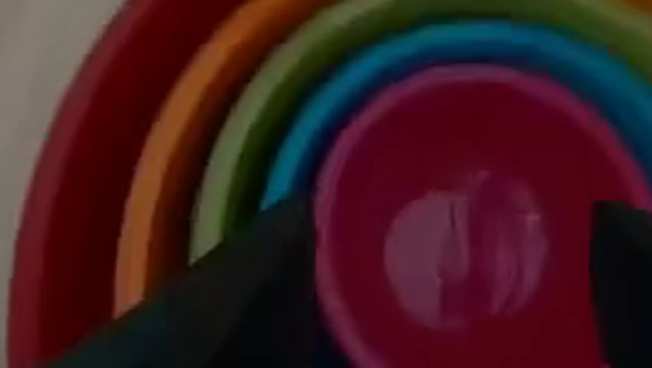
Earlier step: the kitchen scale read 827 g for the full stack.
Q: What distance separates the pink bowl located at (468,252) from the camera, in mm?
A: approx. 257 millimetres
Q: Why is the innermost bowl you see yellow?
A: The innermost bowl isn't yellow; it's pink.
Q: Next, the distance between the surface at (317,164) and the pink bowl located at (468,252). Report lengths in mm.
A: approx. 61 millimetres
Q: Depth to the surface at (305,71), please. Report lengths in mm.
A: approx. 225 millimetres
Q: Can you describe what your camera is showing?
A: A dim, slightly blurry close-up looks down on brightly coloured round bowls nested inside one another, with dark gripper fingers reaching in from the lower edges.
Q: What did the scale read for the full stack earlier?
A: 827 g
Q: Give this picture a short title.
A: Colourful nested bowls
